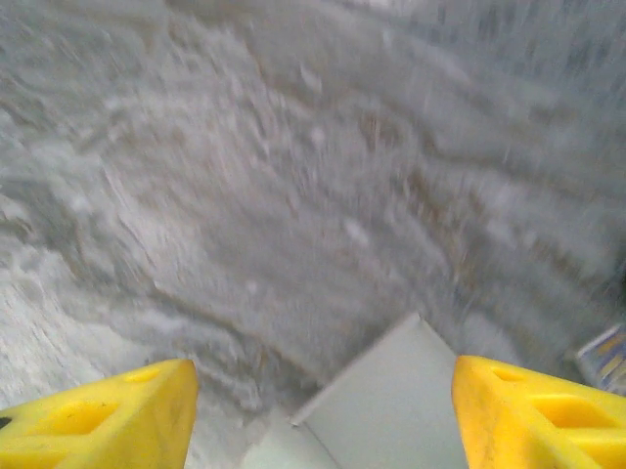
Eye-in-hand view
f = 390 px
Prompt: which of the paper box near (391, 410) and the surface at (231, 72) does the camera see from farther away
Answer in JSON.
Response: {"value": "surface at (231, 72)"}

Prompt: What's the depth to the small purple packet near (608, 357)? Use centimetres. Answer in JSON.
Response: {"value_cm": 36.3}

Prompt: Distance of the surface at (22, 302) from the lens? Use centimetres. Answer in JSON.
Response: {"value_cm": 32.2}

